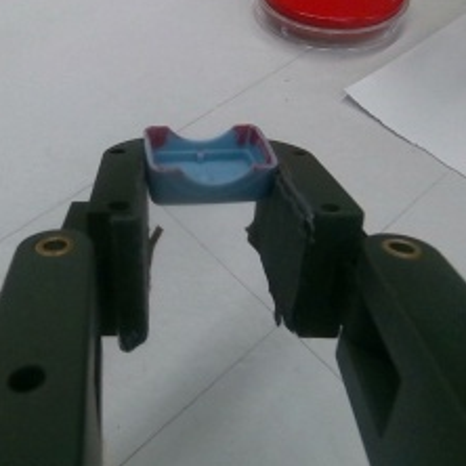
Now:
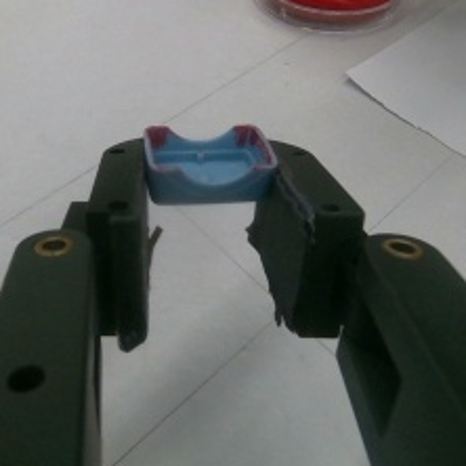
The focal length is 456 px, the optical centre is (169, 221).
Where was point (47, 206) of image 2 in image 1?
[50, 218]
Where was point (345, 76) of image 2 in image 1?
[343, 93]
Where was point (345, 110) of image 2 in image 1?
[343, 126]
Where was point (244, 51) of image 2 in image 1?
[245, 68]
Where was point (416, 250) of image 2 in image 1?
on the gripper
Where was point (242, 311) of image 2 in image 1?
[240, 323]
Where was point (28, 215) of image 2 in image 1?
[33, 227]
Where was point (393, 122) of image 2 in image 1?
[390, 139]
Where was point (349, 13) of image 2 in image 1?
[348, 32]
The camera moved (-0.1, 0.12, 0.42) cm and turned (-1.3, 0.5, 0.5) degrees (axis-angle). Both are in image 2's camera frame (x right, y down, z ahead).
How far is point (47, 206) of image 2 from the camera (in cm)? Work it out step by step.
Match in image 1: (50, 218)
Lens distortion: small
Corrected for the turn = (50, 218) rotated by (1.3, -0.5, -0.5) degrees = (46, 209)
Disparity in y = 209 - 206 = 3 px, too small to triangulate
Depth: about 17.3 cm
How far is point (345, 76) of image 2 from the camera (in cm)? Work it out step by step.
Match in image 1: (343, 93)
Lens distortion: small
Corrected for the turn = (343, 93) rotated by (1.3, -0.5, -0.5) degrees = (338, 81)
Disparity in x = 338 - 345 = -7 px, too small to triangulate
Depth: about 20.8 cm
